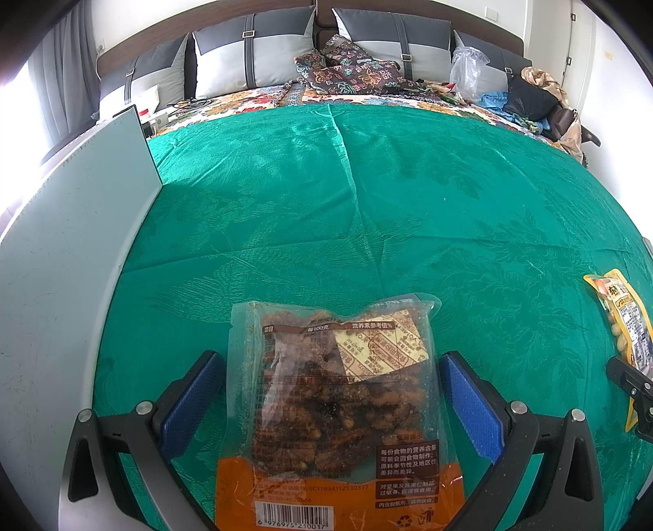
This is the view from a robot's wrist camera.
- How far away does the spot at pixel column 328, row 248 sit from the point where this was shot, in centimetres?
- 15.4 cm.
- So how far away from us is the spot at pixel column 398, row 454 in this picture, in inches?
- 2.7 in.
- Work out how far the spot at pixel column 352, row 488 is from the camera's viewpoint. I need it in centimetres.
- 6.2 cm.
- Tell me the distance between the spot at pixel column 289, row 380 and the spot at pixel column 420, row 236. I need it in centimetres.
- 12.5 cm.
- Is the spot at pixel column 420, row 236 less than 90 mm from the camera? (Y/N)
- N.
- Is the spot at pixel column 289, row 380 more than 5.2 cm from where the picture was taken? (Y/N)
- Y.
